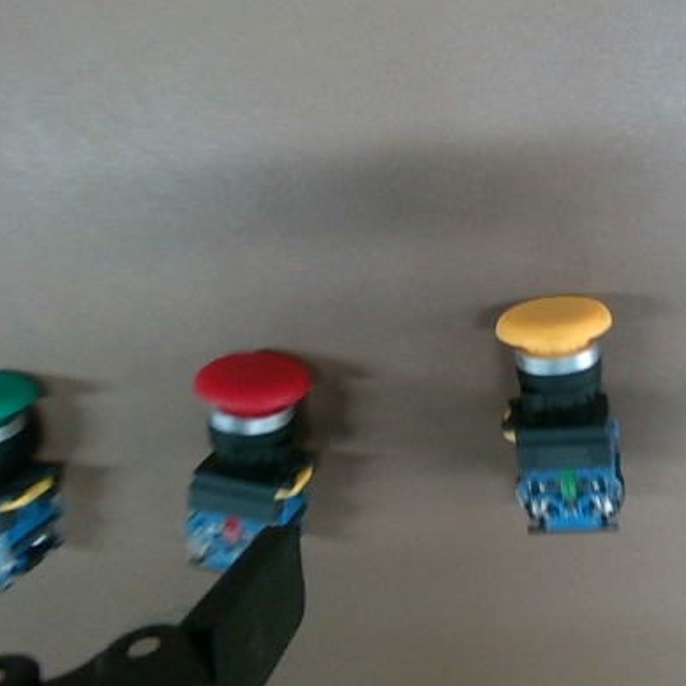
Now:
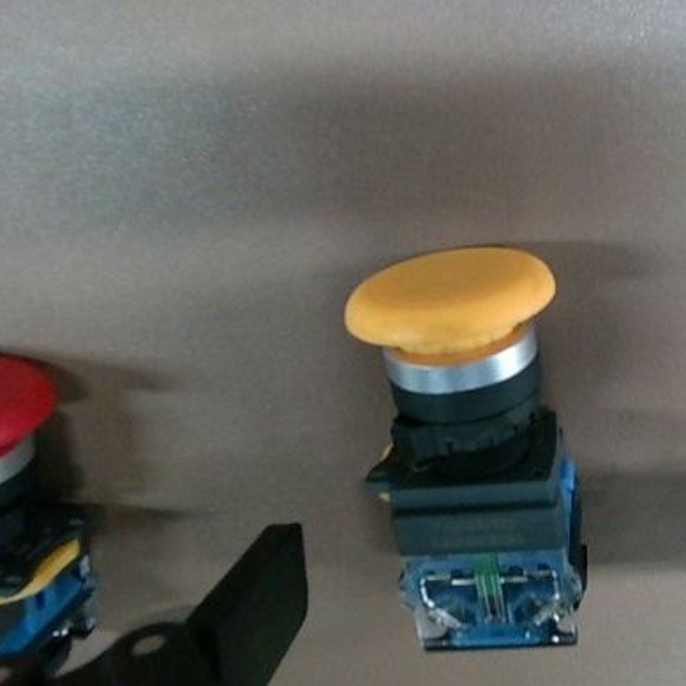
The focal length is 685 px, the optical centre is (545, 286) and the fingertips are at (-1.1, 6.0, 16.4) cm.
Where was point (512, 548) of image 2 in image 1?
[583, 466]
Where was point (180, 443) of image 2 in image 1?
[374, 411]
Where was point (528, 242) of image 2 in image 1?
[594, 293]
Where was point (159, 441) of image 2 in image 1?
[362, 410]
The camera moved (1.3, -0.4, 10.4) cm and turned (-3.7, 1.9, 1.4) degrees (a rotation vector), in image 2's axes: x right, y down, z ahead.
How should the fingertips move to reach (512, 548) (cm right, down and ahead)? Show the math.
In image 1: (583, 466)
Lens distortion: small
Without the rotation = (583, 466) rotated by (3.7, -1.9, -1.4) degrees = (564, 419)
Shift in y = 419 - 548 = -129 px
Pixels from centre = 419 - 286 = 133 px
Depth = (focal length * move down - pixels from centre * move ahead) / shift = (685 * (-0.4) - 133 * 10.4) / (-129) = (-274 - 1383.2) / (-129) = -1657.2 / (-129) = 12.8 cm
Right of the camera = (x - centre x) * depth / focal length = (512 - 545) * 12.8 / 685 = -0.6 cm
Down from the camera = (y - centre y) * depth / focal length = (548 - 286) * 12.8 / 685 = 4.9 cm
From the fingertips = (right, down, depth) - fingertips = (-0.6, 4.9, 12.8) - (-1.1, 6.0, 16.4) = (0.5, -1.1, -3.6) cm
Between the fingers? maybe
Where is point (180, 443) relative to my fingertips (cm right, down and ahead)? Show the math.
In image 1: (374, 411)
Lens distortion: small
Without the rotation = (374, 411) rotated by (3.7, -1.9, -1.4) degrees = (354, 371)
Shift in x = 354 - 180 = 174 px
Pixels from centre = 354 - 545 = -191 px
Depth = (focal length * move right - pixels from centre * move ahead) / shift = (685 * 1.3 - (-191) * 10.4) / 174 = (890.5 - (-1986.4)) / 174 = 2876.9 / 174 = 16.5 cm
Right of the camera = (x - centre x) * depth / focal length = (180 - 545) * 16.5 / 685 = -8.8 cm
Down from the camera = (y - centre y) * depth / focal length = (443 - 286) * 16.5 / 685 = 3.8 cm
From the fingertips = (right, down, depth) - fingertips = (-8.8, 3.8, 16.5) - (-1.1, 6.0, 16.4) = (-7.7, -2.2, 0.1) cm
Between the fingers? no
